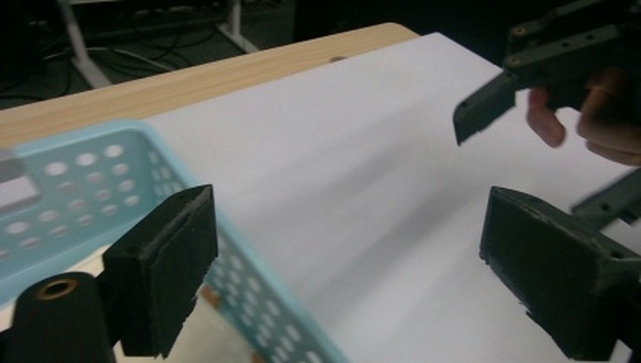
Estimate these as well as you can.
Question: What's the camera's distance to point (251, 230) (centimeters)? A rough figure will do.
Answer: 27

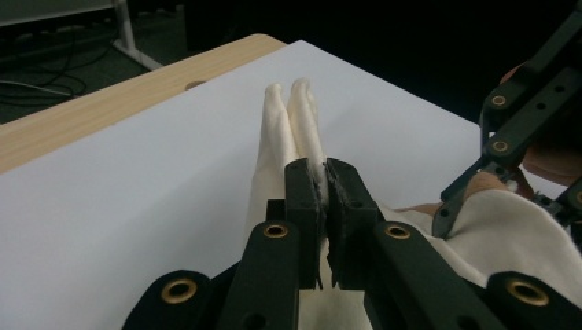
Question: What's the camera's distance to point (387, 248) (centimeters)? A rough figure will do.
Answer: 7

